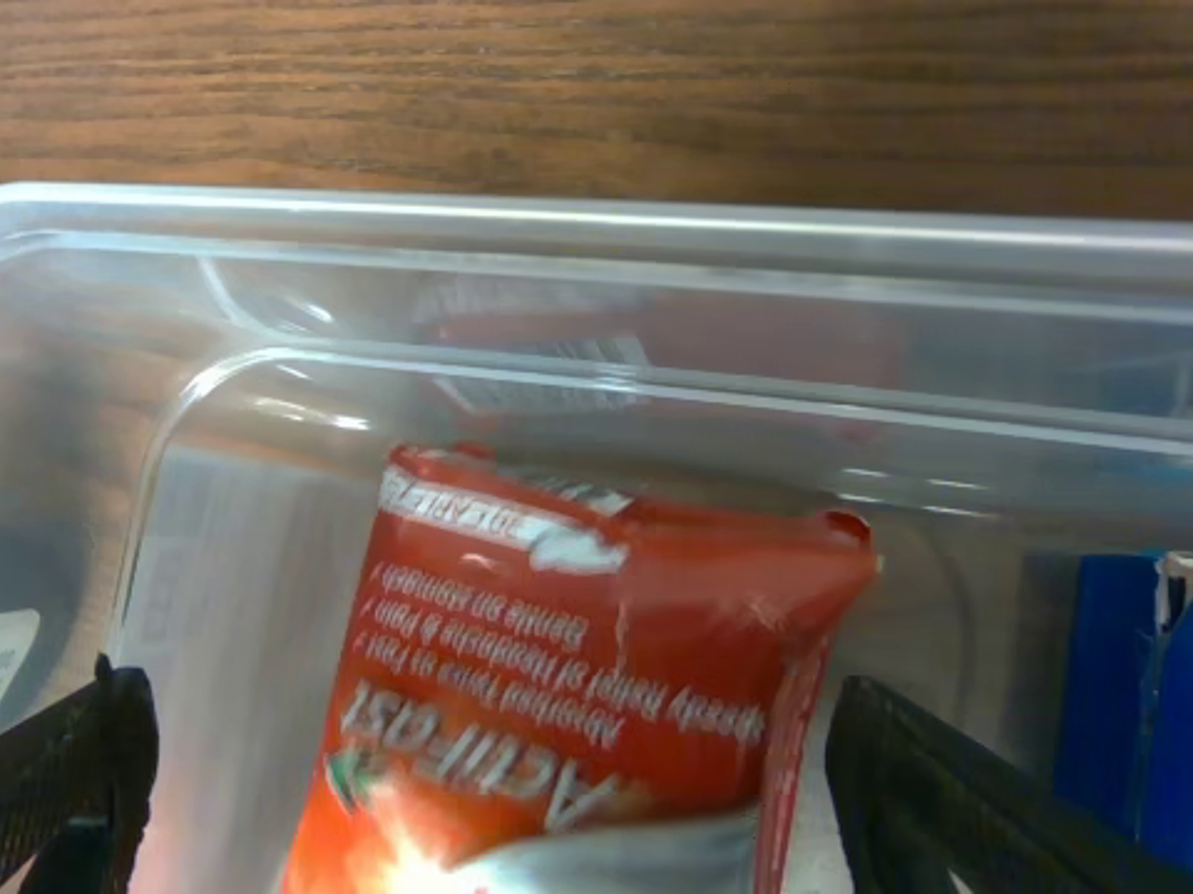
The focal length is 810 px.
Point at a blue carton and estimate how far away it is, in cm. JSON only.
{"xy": [1174, 761], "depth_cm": 9.3}
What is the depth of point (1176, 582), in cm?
9.8
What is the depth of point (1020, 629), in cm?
12.0
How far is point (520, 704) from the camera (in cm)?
9.7
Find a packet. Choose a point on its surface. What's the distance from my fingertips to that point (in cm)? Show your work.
Where the fingertips would meet: pixel (487, 739), depth ≈ 9.5 cm
Packet: pixel (592, 622), depth ≈ 9.8 cm
Ahead = object depth - fingertip depth = 9.8 - 9.5 = 0.3 cm
Right of the fingertips ≈ 1.3 cm
Down from the fingertips ≈ -1.3 cm
Total distance = √(ahead² + right² + down²) = √(0.3² + 1.3² + (-1.3)²) = 1.9 cm
